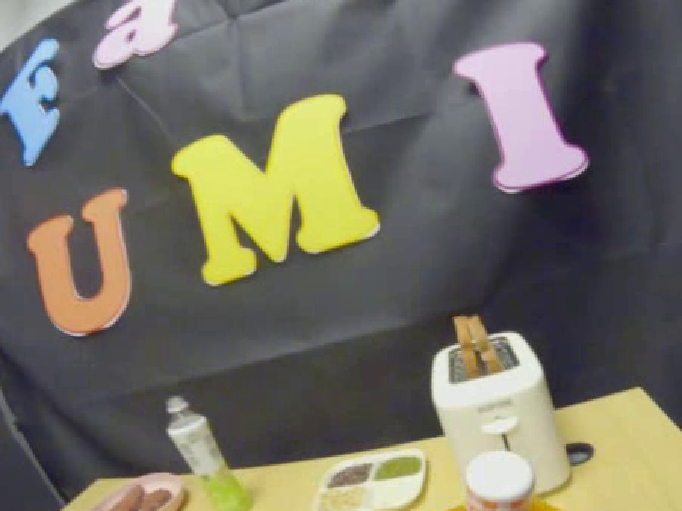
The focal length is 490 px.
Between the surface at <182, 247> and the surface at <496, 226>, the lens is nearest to the surface at <496, 226>.
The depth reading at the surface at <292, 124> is seventy-nine centimetres.
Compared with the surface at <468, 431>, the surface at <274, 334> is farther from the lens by thirty-five centimetres.
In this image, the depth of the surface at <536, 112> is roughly sixty-nine centimetres.
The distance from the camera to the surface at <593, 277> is sixty-nine centimetres.
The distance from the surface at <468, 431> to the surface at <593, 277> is thirty-nine centimetres.
